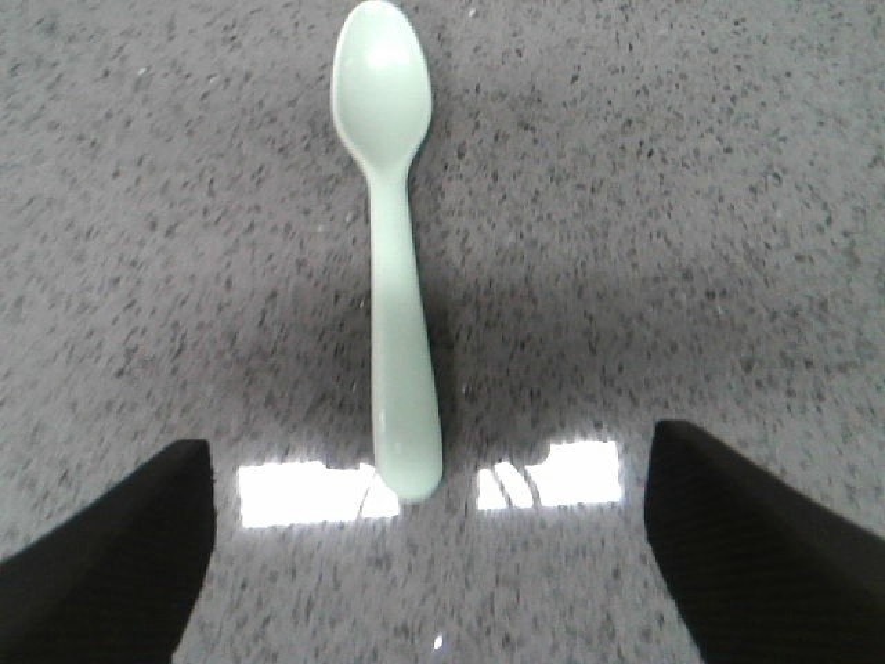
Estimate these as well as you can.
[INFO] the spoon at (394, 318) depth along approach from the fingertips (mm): 100
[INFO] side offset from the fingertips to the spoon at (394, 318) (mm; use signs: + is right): -9
